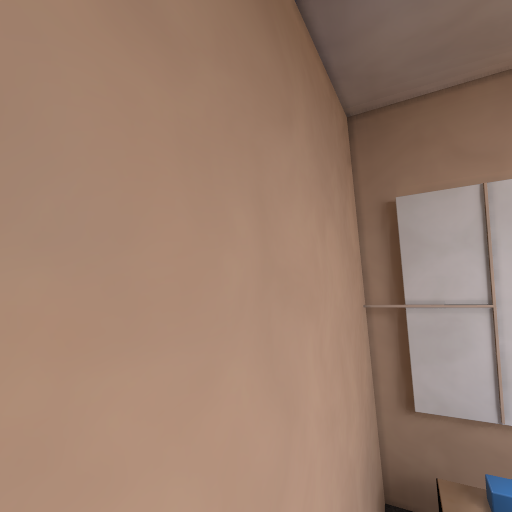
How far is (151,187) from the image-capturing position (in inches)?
12.09

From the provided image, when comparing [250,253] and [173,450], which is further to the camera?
[250,253]

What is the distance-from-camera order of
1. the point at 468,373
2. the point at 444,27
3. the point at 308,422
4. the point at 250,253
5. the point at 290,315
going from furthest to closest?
the point at 468,373
the point at 444,27
the point at 308,422
the point at 290,315
the point at 250,253

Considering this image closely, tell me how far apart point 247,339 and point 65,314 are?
0.976 feet

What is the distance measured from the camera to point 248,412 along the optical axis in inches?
17.72

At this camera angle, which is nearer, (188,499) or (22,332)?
(22,332)

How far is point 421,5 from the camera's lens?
100.9 cm

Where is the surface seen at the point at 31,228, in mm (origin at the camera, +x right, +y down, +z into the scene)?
(-163, -20, 203)

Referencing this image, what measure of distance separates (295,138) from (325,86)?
69.9cm

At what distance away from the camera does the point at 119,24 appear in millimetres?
287

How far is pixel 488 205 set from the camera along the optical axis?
1.54m

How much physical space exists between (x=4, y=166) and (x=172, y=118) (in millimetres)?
202

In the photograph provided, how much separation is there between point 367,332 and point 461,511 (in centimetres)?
95.0

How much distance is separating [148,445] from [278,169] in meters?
0.57

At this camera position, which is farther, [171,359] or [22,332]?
[171,359]

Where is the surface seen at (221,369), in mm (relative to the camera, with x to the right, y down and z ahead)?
(-49, 160, 395)

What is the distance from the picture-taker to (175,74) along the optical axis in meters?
0.36

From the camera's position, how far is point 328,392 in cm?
89.9

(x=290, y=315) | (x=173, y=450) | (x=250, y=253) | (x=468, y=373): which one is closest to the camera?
(x=173, y=450)

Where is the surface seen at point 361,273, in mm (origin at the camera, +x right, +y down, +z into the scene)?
(732, 121, 1940)

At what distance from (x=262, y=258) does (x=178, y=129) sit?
0.900 ft

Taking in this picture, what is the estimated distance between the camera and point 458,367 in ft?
5.56

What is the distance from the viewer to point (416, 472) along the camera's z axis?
6.383 ft
